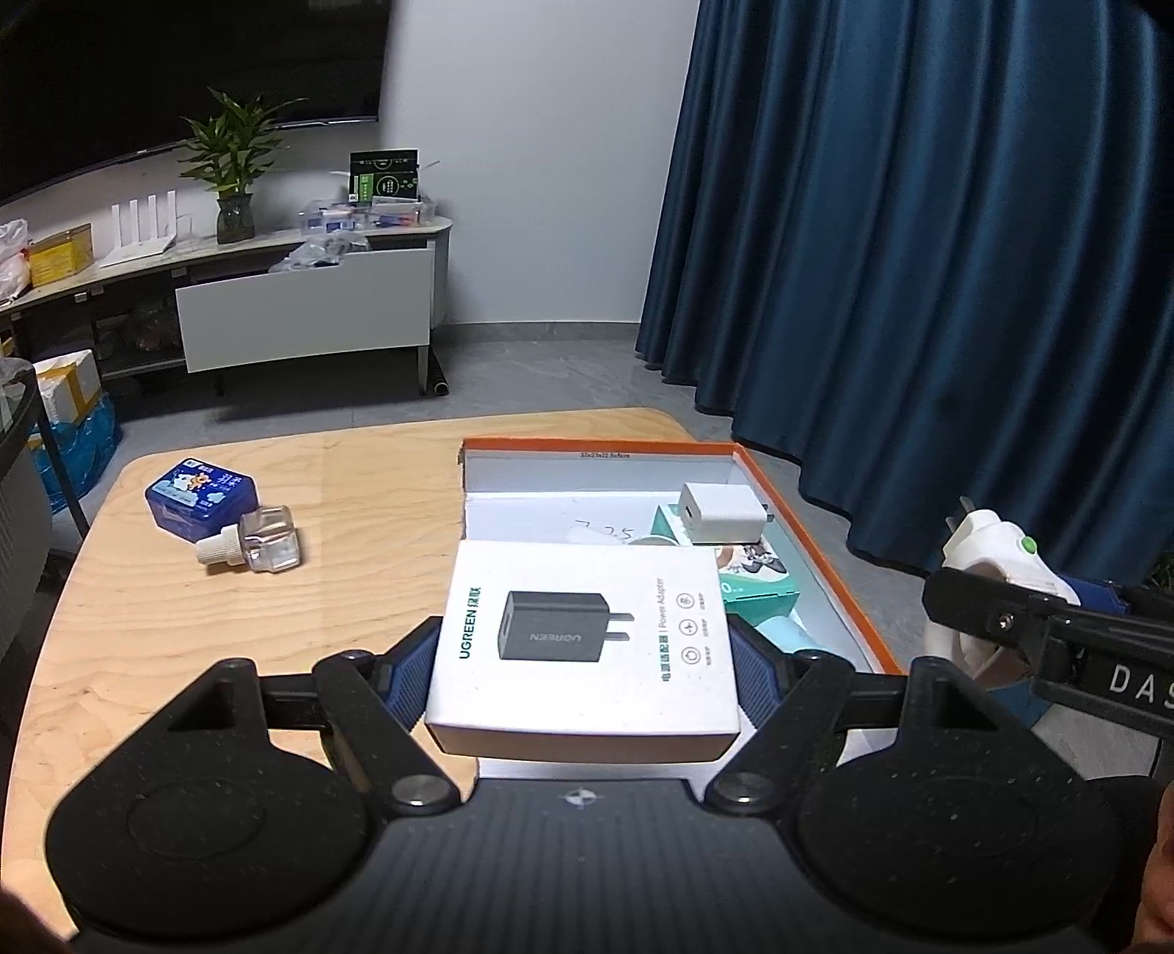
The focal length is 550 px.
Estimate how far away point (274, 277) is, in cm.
94.5
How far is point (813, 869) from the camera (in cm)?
4.4
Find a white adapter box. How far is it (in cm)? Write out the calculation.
Position in the image: (582, 638)
Edges: (437, 648), (730, 658)
Span in pixels = √((730 − 437)² + (658 − 648)²) = 293 px
Actual span ≈ 7.2 cm
Distance = focal length × actual span / span in pixels = 550 × 7.2 / 293 = 13.5 cm
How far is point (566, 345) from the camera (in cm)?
179.3
